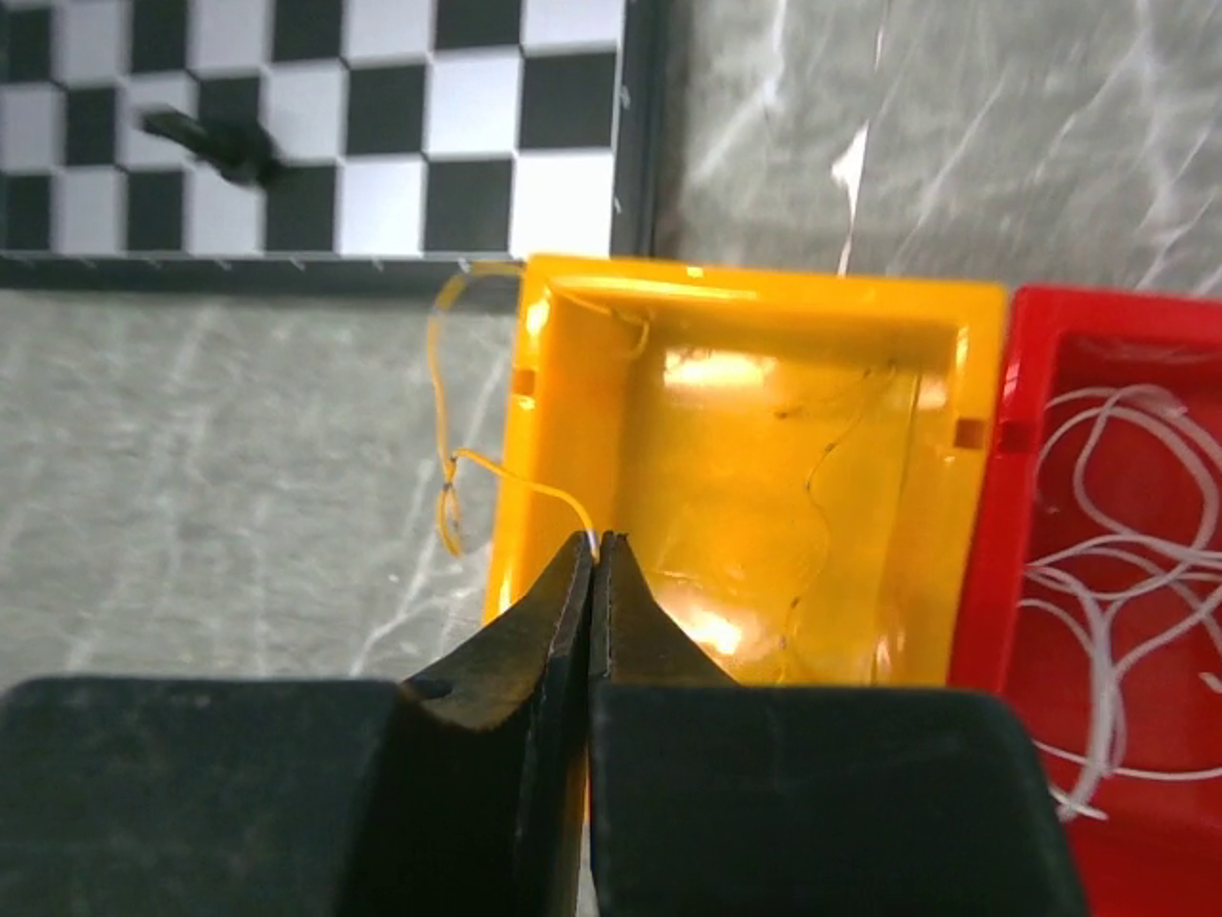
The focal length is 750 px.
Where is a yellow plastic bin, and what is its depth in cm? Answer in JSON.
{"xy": [778, 430], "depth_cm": 26.0}
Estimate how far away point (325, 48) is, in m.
0.280
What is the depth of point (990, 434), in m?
0.172
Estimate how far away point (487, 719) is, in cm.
4.1
